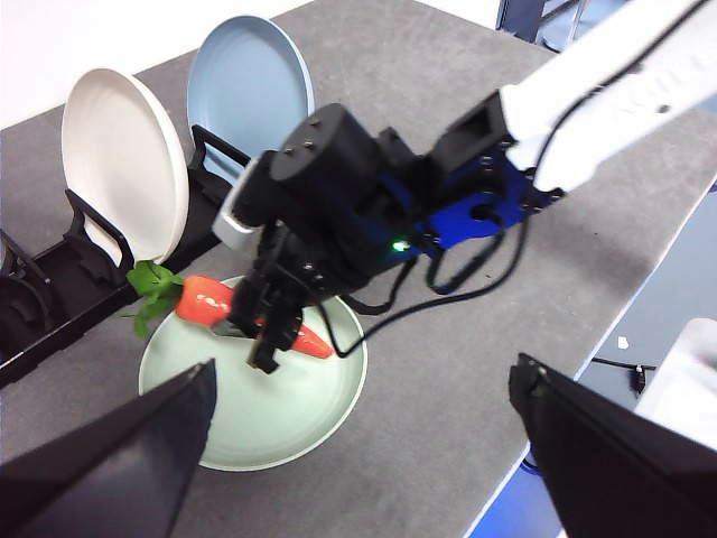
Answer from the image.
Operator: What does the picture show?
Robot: A robot arm's gripper is at an orange-red carrot with green leaves on a pale green plate, beside a rack of plates.
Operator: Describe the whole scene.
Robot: A black and white robot arm reaches over a grey table, with its gripper at a toy-like carrot on a pale green plate. Behind it, a cream plate and a light blue plate stand upright in a black rack. Two dark gripper fingers show at the lower edges of the view.
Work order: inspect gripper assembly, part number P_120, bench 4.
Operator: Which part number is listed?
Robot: The part number listed is P_120.
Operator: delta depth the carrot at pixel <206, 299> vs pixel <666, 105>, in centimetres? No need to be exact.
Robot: 22
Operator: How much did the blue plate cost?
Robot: Can't tell from the photo.
